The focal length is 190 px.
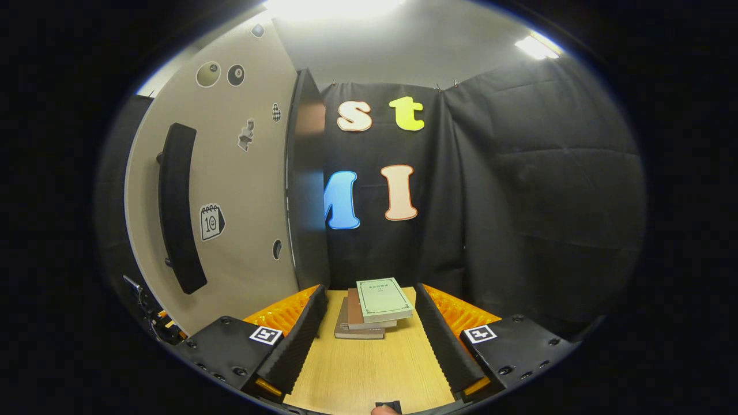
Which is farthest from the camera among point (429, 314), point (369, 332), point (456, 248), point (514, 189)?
point (456, 248)

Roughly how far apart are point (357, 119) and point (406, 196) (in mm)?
485

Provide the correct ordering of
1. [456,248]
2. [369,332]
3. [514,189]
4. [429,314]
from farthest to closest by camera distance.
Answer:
[456,248]
[514,189]
[369,332]
[429,314]

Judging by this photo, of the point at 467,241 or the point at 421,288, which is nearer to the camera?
the point at 421,288

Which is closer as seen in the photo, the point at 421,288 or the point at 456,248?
the point at 421,288

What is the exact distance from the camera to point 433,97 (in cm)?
78.6

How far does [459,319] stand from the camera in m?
0.084

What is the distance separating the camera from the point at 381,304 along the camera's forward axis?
284mm

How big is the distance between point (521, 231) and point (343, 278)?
31.41 inches

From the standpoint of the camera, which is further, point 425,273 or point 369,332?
point 425,273

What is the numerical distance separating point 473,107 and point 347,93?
624 mm

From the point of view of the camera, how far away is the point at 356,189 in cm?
79.5

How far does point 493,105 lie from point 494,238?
2.175 feet

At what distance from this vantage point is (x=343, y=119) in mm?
762

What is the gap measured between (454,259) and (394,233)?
1.055ft

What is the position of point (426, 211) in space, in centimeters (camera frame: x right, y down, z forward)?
(26.1, 0.0, 82.8)

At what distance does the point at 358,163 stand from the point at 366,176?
2.91 inches

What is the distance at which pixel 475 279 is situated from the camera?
665mm

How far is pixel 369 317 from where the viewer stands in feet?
0.842

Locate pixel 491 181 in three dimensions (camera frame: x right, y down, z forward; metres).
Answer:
(0.507, -0.143, 0.643)

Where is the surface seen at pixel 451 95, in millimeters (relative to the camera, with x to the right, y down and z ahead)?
(445, -724, 754)

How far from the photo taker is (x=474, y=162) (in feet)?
2.297

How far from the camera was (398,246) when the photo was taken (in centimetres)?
83.2
